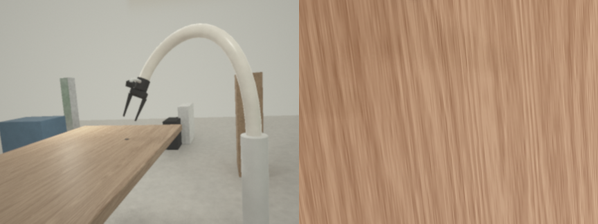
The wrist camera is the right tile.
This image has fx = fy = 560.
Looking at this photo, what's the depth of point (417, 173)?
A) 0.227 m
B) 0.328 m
A
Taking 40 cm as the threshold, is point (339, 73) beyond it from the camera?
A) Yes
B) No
B
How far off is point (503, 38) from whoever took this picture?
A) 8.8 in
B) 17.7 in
A
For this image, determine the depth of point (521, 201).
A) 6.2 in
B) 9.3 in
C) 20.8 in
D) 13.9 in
B
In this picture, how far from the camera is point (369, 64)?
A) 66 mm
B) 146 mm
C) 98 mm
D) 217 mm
D
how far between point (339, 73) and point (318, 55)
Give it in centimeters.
0.9 cm
